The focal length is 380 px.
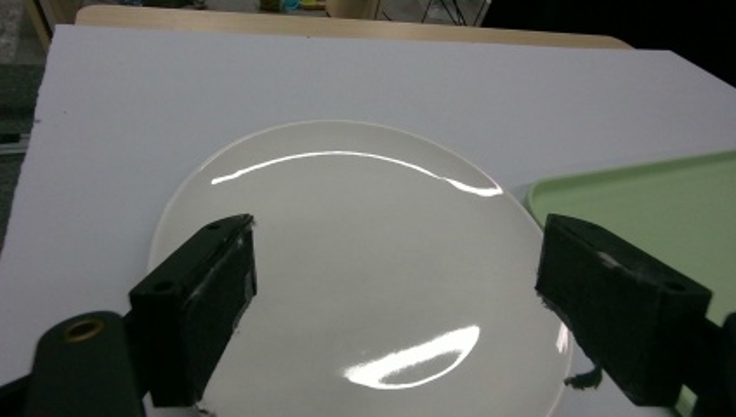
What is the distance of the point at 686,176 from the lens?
1.110 ft

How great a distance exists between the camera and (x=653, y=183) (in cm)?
31.4

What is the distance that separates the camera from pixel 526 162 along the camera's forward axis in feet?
0.954

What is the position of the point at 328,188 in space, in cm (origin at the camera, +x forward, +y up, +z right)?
(22.0, 1.1, -2.2)

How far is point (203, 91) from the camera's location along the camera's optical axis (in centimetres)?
25.2

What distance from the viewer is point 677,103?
479 millimetres

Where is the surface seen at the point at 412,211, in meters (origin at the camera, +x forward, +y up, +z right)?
(0.223, -0.002, 0.027)

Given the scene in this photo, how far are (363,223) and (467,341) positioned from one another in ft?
0.262

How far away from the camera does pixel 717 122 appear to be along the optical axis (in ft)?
1.517

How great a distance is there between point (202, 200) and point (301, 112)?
10.3cm

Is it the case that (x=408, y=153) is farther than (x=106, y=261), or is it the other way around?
(x=408, y=153)

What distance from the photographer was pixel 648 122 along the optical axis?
1.340 feet

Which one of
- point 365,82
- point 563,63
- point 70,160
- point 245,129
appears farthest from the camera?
point 563,63

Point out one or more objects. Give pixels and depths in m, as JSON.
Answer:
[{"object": "tray", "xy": [644, 195], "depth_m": 0.297}, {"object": "plate", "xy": [354, 261], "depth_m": 0.189}]

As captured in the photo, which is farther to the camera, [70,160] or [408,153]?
[408,153]

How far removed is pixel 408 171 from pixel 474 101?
0.447 ft

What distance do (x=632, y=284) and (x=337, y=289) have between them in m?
0.127

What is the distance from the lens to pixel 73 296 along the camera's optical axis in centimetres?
14.6
